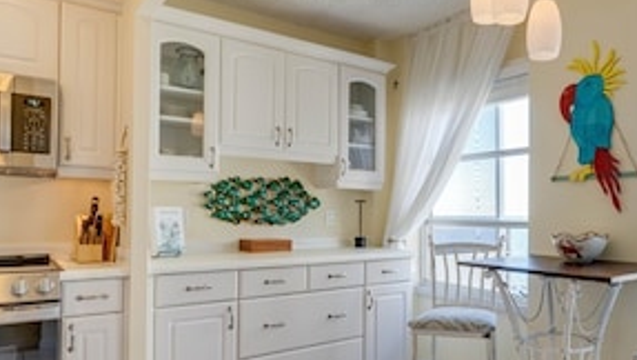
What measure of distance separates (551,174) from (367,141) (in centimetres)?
144

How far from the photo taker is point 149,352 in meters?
2.58

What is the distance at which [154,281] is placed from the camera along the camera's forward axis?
8.60ft

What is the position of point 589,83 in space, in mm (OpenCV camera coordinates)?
(1380, -490, 2373)

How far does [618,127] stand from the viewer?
7.38 ft

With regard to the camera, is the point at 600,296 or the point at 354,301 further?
the point at 354,301

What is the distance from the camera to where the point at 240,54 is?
3179 millimetres

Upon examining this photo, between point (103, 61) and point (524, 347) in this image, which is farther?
point (103, 61)

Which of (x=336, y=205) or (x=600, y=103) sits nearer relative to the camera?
(x=600, y=103)

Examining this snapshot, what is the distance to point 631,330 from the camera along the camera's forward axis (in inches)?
84.4

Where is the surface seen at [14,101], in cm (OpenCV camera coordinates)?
(-134, -35, 267)

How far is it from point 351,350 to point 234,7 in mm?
2317

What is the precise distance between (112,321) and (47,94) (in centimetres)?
112

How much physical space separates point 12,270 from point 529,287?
2474 millimetres

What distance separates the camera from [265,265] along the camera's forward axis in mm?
2839

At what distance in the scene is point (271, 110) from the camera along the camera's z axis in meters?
3.27

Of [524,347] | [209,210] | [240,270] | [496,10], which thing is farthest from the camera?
[209,210]

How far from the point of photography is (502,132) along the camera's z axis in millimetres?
3210

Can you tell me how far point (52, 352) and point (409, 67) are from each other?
2733 millimetres

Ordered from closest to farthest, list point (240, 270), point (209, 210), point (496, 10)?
point (496, 10), point (240, 270), point (209, 210)

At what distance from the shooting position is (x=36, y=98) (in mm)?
2714

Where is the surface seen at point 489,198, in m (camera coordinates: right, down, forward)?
(1.18, 0.13, 3.27)

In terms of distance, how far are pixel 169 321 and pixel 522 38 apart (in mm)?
2509
